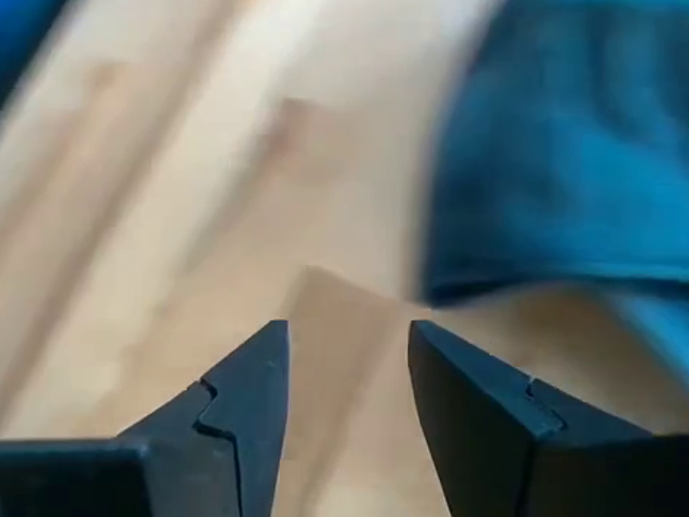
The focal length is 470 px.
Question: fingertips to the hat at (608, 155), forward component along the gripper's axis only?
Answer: Approximately 6.3 centimetres

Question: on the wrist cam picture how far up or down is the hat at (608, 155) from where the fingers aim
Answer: Up by 3.3 centimetres

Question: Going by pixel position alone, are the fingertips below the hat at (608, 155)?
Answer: Yes

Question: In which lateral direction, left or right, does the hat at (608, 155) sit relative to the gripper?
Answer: Right

